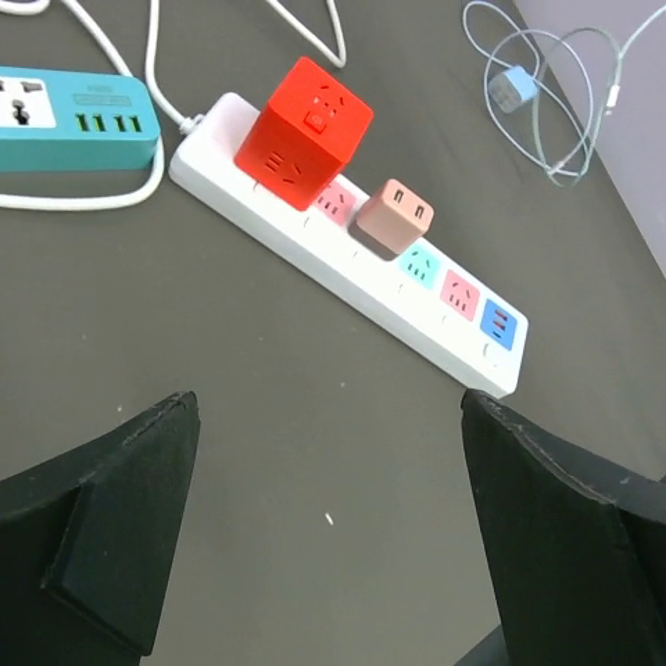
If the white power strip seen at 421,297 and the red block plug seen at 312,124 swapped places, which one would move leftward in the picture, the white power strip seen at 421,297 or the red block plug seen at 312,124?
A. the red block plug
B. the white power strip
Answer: B
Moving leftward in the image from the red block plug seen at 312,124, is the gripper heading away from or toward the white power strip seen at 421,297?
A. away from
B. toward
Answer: A
